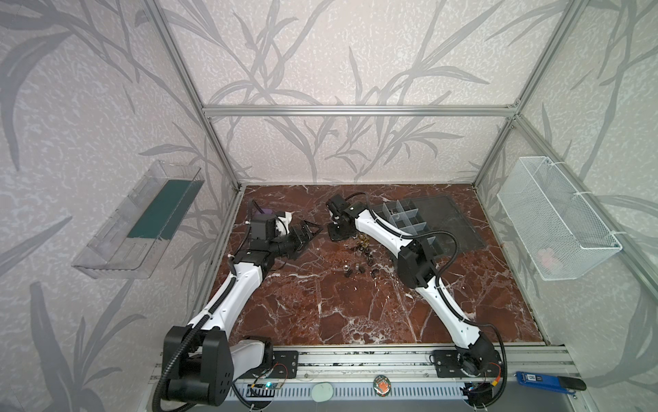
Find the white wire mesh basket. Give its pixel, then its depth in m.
(561, 244), 0.776 m
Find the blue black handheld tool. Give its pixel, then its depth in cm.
(562, 384), 74.3 cm
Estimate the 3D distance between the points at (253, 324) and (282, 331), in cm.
10.4
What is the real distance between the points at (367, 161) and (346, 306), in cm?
64.9
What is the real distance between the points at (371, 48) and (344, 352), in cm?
97.7
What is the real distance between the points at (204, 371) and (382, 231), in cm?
48.5
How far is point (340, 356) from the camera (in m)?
0.776
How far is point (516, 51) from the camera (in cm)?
83.3
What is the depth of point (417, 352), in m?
0.785
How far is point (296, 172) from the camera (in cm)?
123.6
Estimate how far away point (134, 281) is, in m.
0.686
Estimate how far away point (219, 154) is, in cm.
109.8
